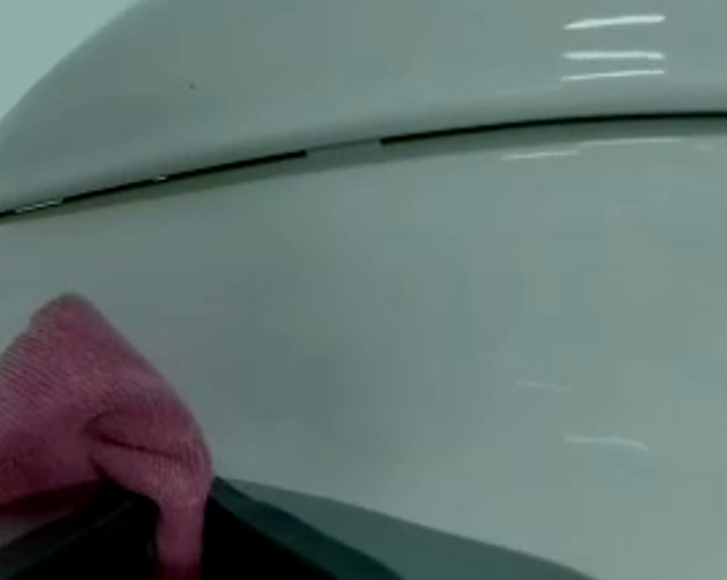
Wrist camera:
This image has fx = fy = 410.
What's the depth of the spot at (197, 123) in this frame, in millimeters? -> 74 millimeters
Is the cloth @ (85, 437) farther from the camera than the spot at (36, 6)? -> no
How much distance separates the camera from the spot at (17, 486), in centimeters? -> 7.0 centimeters
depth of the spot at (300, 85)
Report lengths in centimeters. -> 7.2 centimeters
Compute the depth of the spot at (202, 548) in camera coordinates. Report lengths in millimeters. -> 90 millimeters
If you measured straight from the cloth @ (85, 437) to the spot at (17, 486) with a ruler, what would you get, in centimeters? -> 2.3 centimeters
